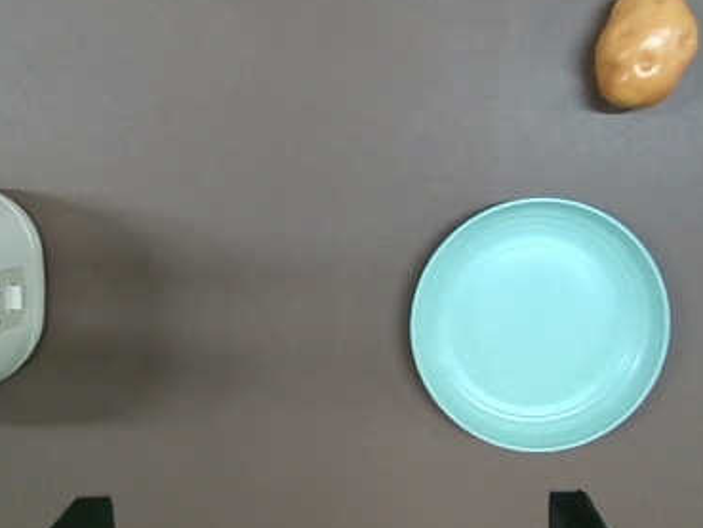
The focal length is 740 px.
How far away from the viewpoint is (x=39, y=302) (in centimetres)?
58.2

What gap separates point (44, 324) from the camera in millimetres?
614

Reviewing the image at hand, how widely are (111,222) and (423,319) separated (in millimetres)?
262

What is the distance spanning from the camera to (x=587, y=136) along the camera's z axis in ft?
1.844

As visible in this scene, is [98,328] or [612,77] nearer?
[612,77]

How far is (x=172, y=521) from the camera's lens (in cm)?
62.6

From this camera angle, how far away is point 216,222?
0.593 m

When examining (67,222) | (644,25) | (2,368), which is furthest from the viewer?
(67,222)

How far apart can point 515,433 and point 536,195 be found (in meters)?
0.188

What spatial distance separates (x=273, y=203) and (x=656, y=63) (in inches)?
11.97

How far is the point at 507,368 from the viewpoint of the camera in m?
0.578

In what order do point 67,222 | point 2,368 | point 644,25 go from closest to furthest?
point 644,25, point 2,368, point 67,222

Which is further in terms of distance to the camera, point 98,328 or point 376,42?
point 98,328

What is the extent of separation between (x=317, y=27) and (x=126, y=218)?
0.215 m

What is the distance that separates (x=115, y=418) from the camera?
61.9 centimetres

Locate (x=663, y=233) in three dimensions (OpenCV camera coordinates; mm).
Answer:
(246, -24, 567)

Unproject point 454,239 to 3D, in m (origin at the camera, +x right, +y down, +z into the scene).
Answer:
(0.078, -0.019, 0.556)

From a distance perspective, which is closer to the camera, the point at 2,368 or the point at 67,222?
the point at 2,368

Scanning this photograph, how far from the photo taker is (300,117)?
0.577 meters

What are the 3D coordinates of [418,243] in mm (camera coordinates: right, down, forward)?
(53, -17, 582)

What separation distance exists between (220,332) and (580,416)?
0.966ft

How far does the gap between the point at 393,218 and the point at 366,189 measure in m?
0.031

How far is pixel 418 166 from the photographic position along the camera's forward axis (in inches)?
22.63
